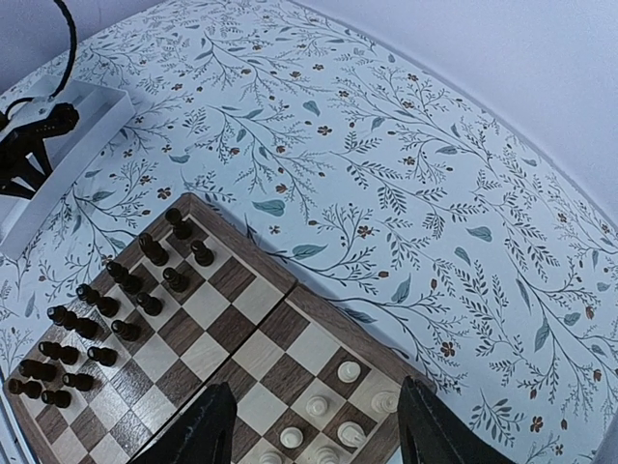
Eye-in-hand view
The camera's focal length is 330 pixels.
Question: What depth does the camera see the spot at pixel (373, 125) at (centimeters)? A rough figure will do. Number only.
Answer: 39

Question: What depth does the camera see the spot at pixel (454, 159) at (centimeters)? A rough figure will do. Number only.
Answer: 37

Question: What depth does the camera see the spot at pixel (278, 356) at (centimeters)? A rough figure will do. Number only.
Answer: 23

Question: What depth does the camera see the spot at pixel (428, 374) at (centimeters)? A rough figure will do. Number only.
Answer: 25

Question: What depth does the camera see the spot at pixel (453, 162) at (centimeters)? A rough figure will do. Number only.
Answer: 37

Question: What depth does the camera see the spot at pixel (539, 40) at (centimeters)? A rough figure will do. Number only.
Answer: 32

